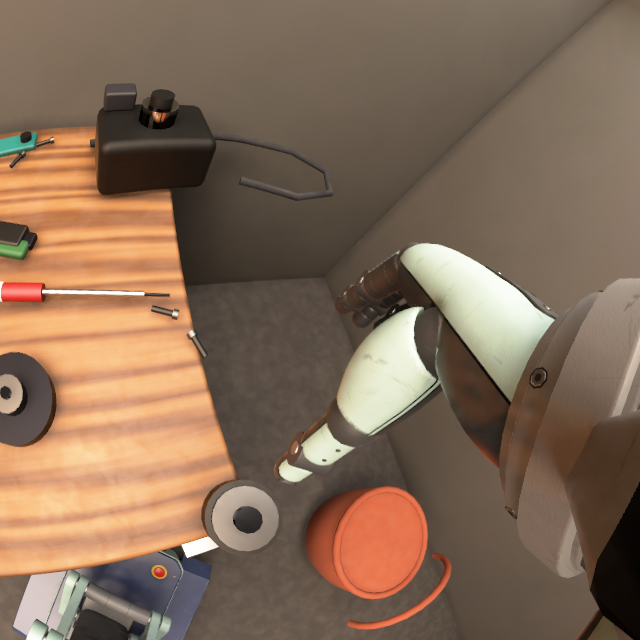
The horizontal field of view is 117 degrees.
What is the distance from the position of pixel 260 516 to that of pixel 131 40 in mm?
839

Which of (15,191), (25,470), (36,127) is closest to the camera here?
(25,470)

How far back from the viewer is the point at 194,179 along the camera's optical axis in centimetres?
52.9

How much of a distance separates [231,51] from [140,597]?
4.651 ft

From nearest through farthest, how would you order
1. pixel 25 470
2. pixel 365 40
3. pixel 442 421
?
pixel 25 470 → pixel 365 40 → pixel 442 421

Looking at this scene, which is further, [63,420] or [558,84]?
[558,84]

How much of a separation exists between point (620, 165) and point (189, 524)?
1.31 meters

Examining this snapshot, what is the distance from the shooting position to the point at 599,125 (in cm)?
55.8

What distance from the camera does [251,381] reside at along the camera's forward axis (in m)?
1.28

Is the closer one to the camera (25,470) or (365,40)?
(25,470)

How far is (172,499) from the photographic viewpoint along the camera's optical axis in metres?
0.32

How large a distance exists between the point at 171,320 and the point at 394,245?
1.11 m

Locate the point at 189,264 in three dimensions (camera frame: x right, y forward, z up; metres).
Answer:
(-0.523, 1.170, 0.222)

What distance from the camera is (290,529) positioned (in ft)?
3.46

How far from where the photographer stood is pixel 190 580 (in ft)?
2.27

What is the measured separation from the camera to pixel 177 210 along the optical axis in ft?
2.88

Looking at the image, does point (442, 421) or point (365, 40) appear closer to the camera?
point (365, 40)

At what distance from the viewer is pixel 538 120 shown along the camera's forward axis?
723 mm

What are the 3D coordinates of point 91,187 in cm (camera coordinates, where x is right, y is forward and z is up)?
(-42.4, 43.7, 24.6)

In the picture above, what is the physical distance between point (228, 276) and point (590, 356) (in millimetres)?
1431

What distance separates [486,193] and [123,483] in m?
1.25

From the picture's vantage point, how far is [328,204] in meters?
1.15

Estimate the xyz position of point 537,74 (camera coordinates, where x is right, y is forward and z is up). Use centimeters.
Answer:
(75.6, 66.1, 85.4)
